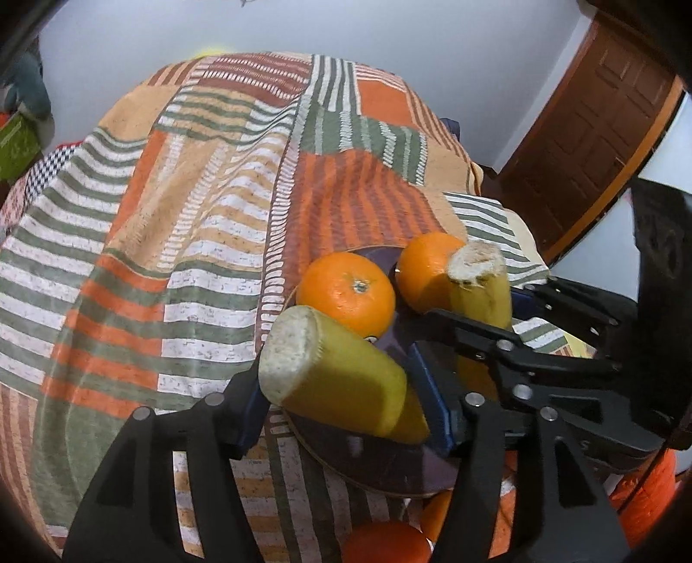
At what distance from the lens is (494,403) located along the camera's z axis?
0.229ft

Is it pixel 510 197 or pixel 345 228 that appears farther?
pixel 510 197

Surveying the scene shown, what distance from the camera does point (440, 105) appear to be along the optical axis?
127.1cm

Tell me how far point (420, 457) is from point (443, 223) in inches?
9.39

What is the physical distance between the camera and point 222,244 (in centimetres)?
18.2

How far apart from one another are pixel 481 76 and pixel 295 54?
1382 millimetres

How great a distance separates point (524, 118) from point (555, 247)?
1.236 m

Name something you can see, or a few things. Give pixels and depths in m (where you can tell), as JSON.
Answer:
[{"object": "dark plate", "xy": [389, 468], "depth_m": 0.127}, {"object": "brown door", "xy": [597, 143]}]

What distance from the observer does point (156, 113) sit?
0.224 m

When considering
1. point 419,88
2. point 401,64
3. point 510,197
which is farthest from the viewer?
point 510,197

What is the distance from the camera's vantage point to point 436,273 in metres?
0.173

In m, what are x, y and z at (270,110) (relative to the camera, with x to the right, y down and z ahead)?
(-0.110, -0.244, 0.317)

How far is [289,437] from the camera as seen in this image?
0.420 ft

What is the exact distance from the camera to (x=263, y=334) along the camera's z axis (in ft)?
0.529

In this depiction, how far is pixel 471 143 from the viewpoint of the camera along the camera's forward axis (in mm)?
1611

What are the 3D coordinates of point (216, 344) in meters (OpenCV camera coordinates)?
(-0.083, 0.042, 0.152)

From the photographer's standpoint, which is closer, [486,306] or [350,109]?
[486,306]
